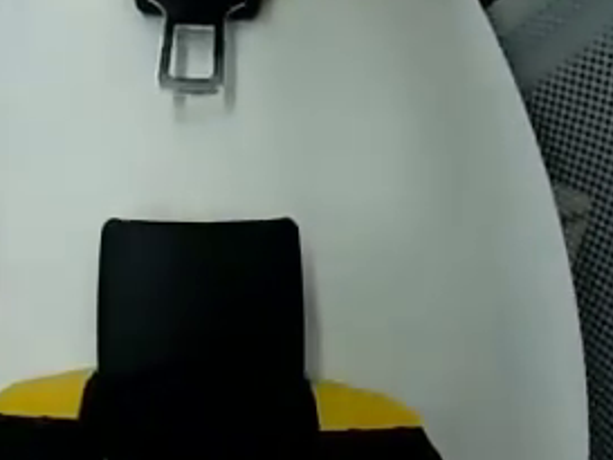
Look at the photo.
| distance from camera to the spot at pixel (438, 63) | 18.4 cm |
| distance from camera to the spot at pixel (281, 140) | 15.8 cm |
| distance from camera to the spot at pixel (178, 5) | 15.0 cm |
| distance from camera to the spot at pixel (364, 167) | 16.1 cm |
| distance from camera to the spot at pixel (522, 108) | 18.7 cm |
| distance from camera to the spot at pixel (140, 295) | 10.1 cm |
